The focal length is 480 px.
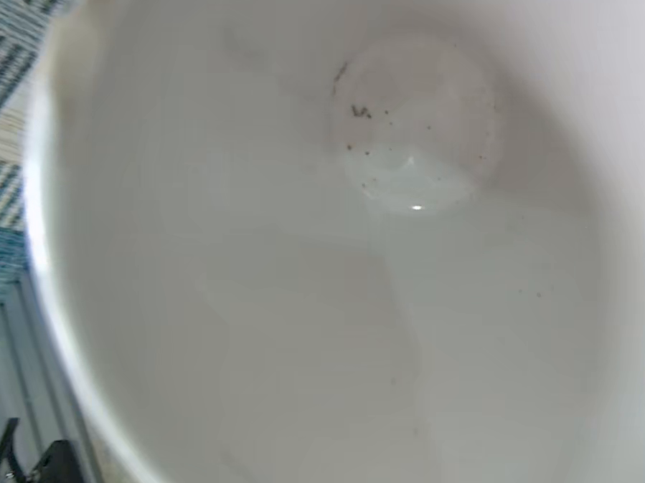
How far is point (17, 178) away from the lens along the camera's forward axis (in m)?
0.608

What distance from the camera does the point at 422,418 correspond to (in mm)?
78

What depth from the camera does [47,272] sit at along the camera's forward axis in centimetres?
5.6

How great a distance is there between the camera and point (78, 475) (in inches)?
19.75
